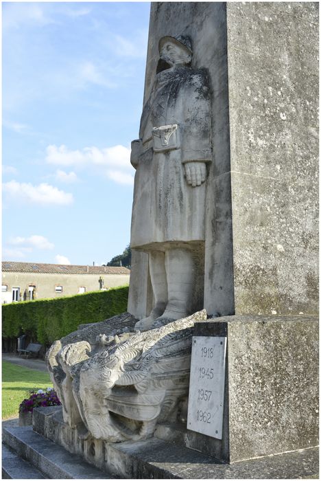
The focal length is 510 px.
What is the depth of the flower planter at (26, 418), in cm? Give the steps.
Edges: (25, 412), (25, 426)
True size ≈ 18.1 cm
Size in the image = 426 - 412 = 14 px
Depth = focal length · true size / size in the image = 510 · 18.1 / 14 = 659.4 cm
